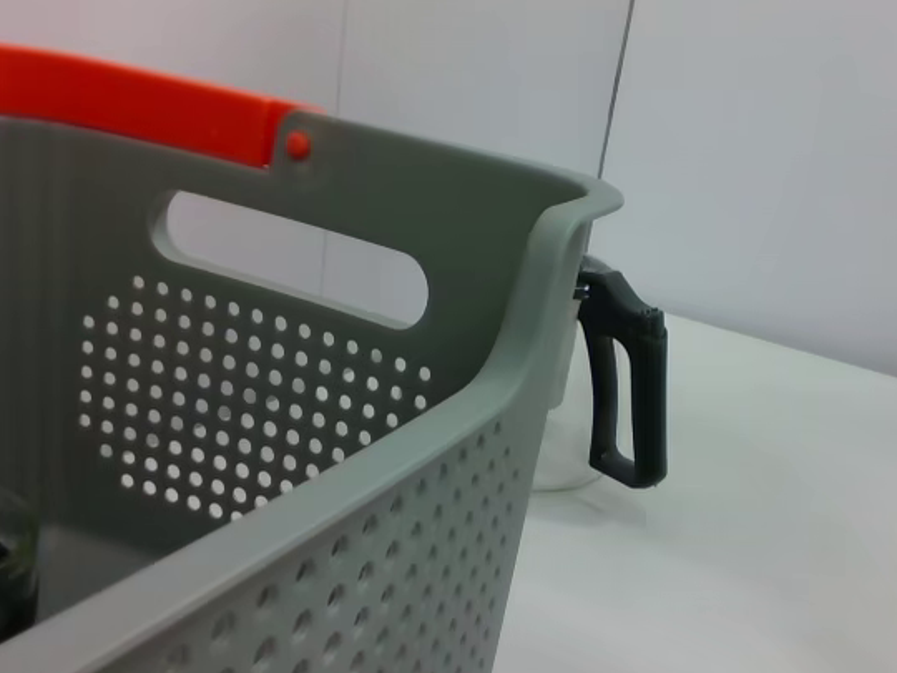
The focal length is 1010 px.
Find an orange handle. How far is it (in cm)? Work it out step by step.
Position in the image: (145, 95)
Edges: (135, 137), (148, 71)
Span in the image = √((148 - 135)² + (137 - 71)²) = 67 px
Real span ≈ 2.4 cm
Depth = focal length · real span / span in the image = 1010 · 2.4 / 67 = 36.2 cm
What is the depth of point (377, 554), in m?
0.199
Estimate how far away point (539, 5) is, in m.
0.748
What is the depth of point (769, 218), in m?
0.853
